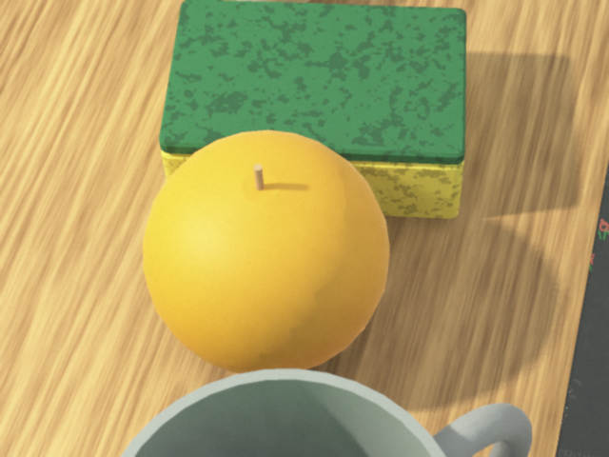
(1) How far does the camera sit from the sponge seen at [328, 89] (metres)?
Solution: Approximately 0.47 metres
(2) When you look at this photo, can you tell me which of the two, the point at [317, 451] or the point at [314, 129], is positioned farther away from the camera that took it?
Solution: The point at [314, 129]
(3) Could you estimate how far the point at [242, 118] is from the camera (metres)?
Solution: Approximately 0.47 metres
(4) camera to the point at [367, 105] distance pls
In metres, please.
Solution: Approximately 0.47 metres
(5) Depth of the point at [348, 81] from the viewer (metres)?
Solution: Approximately 0.48 metres
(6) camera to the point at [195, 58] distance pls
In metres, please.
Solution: Approximately 0.48 metres
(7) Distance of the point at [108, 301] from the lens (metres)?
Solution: Approximately 0.48 metres
